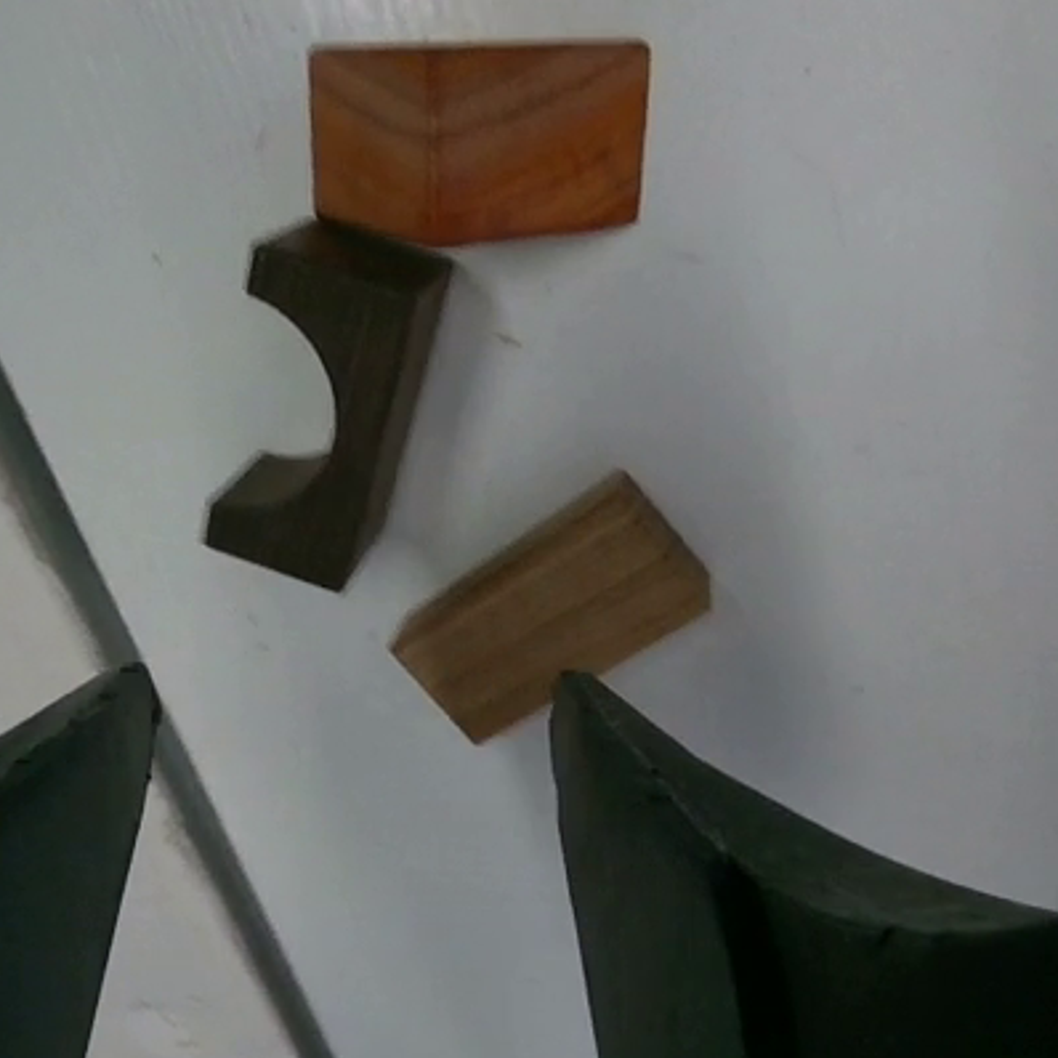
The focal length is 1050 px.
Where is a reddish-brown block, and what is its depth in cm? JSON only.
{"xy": [445, 147], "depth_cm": 15.8}
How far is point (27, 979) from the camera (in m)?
0.100
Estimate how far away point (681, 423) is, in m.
0.195
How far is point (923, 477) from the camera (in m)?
0.188
